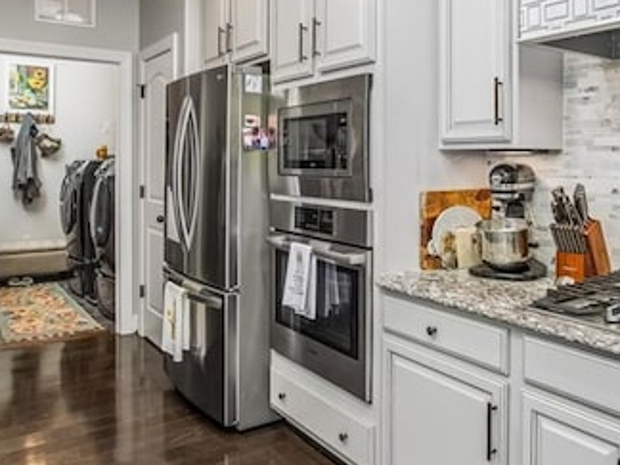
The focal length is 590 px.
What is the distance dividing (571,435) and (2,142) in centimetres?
663

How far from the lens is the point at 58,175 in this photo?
272 inches

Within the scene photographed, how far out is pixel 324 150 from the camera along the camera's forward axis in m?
2.50

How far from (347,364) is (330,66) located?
4.11ft

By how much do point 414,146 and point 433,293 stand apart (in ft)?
2.05

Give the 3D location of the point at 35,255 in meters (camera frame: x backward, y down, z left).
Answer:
(-6.48, 0.21, 2.90)

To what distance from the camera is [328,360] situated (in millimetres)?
2588

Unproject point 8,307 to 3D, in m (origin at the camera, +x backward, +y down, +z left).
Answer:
(-5.48, 0.64, 2.67)

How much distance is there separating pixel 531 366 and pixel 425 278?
576 millimetres

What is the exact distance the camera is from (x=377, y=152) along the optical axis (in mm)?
2236

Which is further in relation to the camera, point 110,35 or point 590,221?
point 110,35

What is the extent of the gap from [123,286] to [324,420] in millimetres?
2560

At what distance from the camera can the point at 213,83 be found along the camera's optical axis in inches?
114

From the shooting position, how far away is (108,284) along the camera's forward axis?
5.25 meters

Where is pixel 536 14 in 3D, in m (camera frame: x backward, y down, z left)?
(-1.84, -0.72, -0.75)

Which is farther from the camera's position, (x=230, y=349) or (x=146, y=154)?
(x=146, y=154)

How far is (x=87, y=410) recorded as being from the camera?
3326 mm

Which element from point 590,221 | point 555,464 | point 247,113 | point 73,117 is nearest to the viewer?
point 555,464

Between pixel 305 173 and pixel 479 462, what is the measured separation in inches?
52.1

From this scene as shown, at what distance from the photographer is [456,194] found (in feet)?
8.05

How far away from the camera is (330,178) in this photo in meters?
2.45

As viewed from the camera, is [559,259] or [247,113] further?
[247,113]

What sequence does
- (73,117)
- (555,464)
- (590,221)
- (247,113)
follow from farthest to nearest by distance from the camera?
(73,117) → (247,113) → (590,221) → (555,464)
